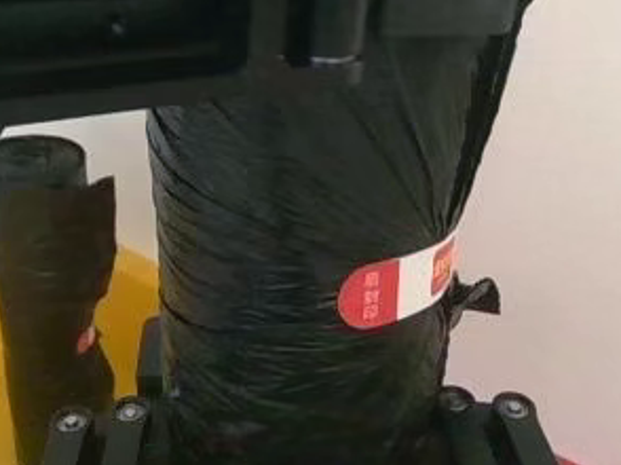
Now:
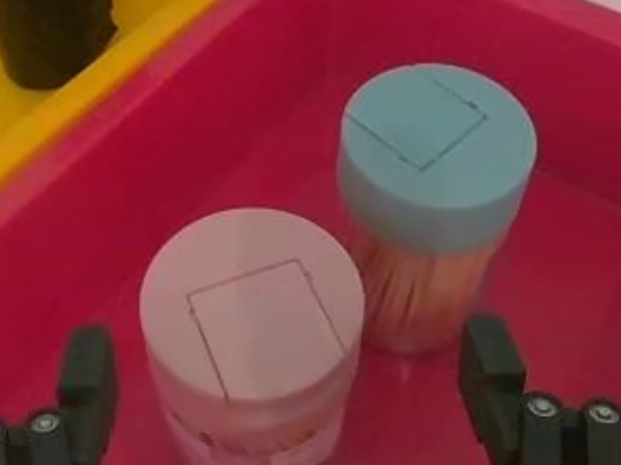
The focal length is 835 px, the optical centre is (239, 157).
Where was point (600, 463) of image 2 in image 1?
on the gripper
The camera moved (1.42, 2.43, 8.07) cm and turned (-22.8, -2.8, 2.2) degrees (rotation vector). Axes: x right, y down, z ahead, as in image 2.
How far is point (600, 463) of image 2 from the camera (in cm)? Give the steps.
In image 1: it moves with the camera, so can't triangulate
Estimated depth ≈ 13.7 cm
